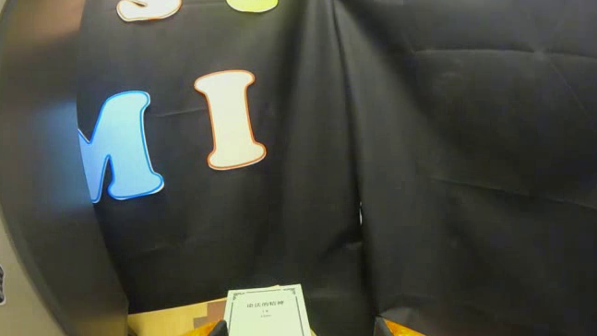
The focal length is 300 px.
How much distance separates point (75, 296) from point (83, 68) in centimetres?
61.2

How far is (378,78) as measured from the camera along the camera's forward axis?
762mm

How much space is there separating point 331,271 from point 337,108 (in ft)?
1.758

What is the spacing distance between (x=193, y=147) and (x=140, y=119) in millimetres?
164

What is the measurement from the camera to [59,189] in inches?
12.92

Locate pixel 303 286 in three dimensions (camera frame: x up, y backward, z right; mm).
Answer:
(-403, -823, 14)

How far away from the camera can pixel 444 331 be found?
654 mm

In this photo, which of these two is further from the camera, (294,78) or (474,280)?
(294,78)

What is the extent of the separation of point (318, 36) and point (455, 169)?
0.564 meters

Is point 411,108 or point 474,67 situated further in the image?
point 411,108

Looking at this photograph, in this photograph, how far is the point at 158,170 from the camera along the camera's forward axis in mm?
692

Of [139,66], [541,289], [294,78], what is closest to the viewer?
[541,289]

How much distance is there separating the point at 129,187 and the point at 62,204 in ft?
1.094

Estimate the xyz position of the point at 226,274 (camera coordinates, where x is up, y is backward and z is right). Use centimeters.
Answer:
(-34.0, -77.2, -20.7)

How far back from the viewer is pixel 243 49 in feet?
2.529

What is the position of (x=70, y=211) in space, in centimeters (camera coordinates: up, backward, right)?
(-6.4, -35.8, -36.0)

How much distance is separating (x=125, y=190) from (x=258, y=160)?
0.370 metres

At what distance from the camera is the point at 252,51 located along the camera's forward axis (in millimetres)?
781

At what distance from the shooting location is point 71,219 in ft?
1.164

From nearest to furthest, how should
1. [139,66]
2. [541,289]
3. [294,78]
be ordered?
[541,289]
[139,66]
[294,78]

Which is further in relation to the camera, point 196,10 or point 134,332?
point 196,10

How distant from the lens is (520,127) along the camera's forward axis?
1.740ft

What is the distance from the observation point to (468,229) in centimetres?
63.2
